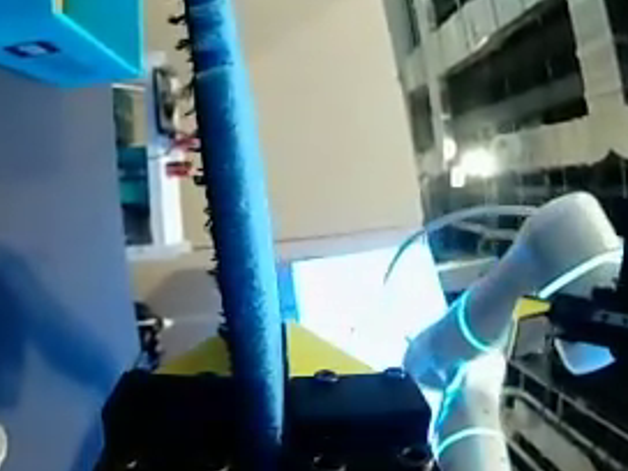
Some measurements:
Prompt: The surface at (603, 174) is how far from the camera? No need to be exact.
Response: 464 centimeters.

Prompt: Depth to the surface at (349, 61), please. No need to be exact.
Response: 252 centimeters.

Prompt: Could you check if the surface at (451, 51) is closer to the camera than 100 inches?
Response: No.

